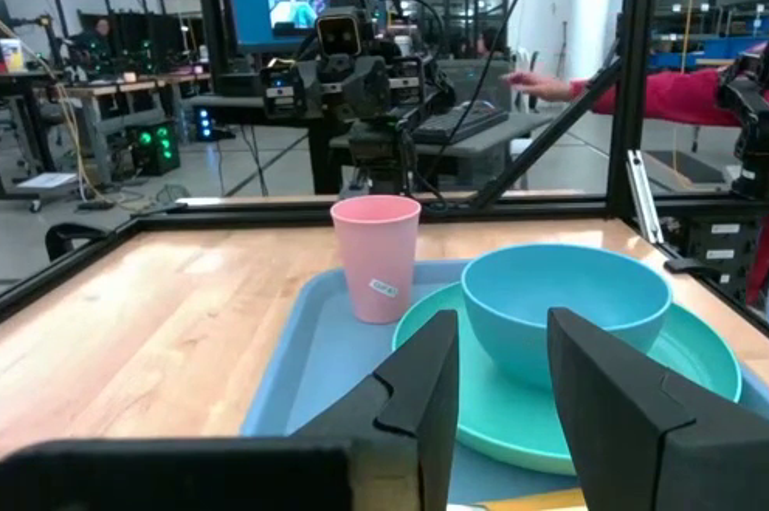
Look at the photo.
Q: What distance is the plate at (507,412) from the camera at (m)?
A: approximately 0.352 meters
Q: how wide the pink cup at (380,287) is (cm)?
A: approximately 6.6 centimeters
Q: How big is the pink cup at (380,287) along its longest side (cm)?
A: approximately 12.5 centimeters
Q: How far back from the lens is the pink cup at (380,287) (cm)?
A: approximately 46.0 centimeters
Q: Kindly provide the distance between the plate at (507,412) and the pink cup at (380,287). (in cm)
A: approximately 16.9 centimeters
